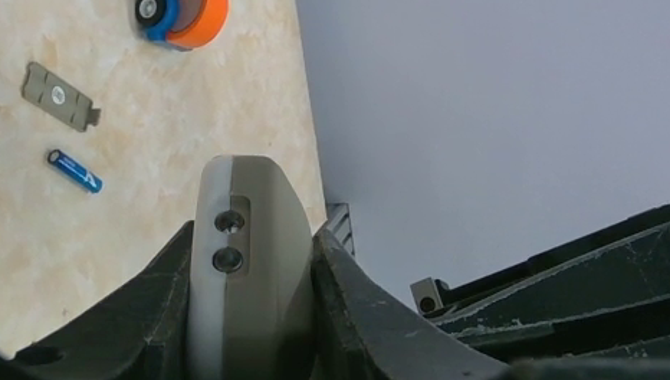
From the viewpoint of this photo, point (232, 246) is 10.5 cm away.
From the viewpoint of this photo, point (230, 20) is 58.6 cm away.
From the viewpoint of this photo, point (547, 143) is 78.1 cm away.
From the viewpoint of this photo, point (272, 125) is 67.5 cm away.
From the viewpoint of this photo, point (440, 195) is 84.6 cm away.
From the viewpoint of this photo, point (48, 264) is 36.0 cm away.
